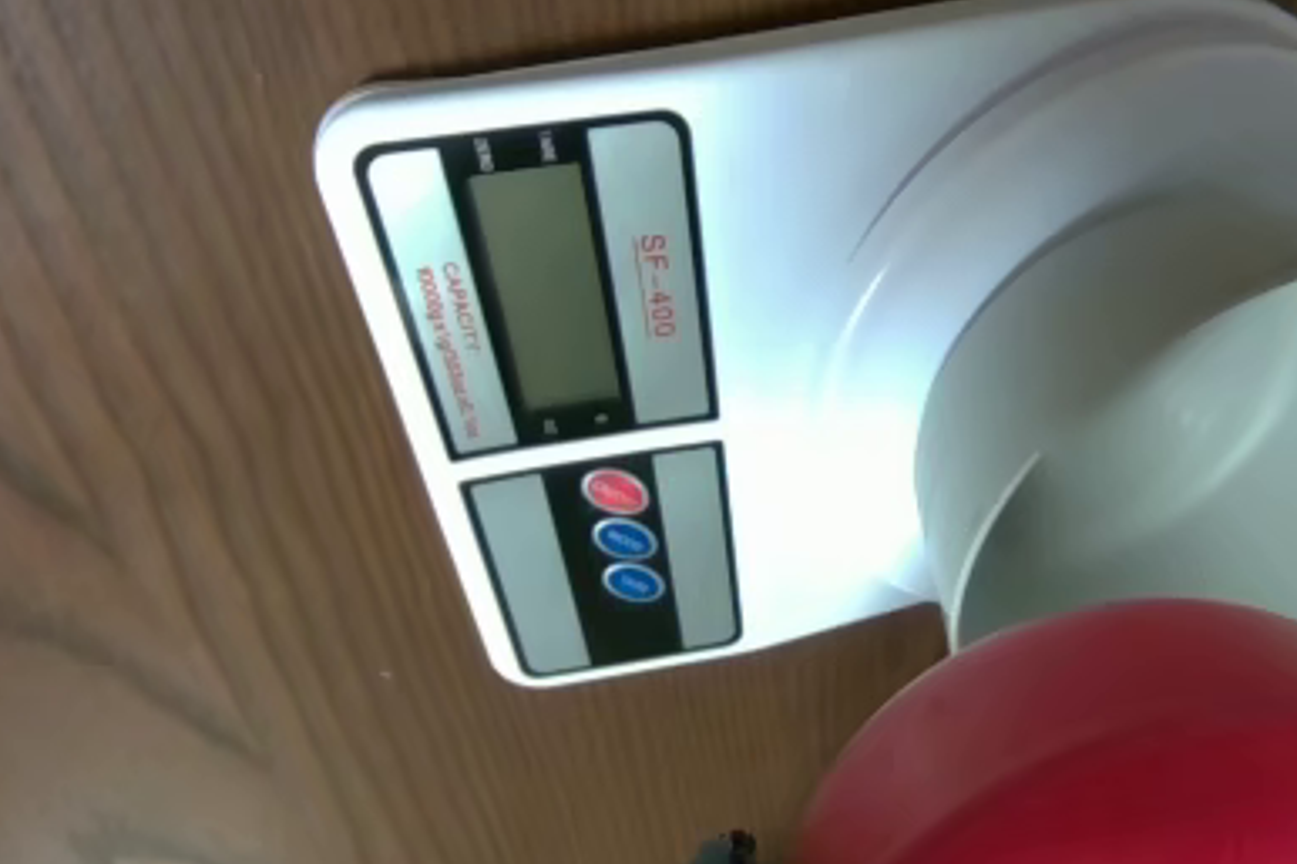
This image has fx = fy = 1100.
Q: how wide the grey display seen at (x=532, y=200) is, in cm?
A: 1.9 cm
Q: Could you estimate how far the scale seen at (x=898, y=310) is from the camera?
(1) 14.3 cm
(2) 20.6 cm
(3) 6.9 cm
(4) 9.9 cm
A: (2) 20.6 cm
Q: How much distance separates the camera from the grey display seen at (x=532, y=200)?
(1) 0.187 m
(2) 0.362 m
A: (1) 0.187 m
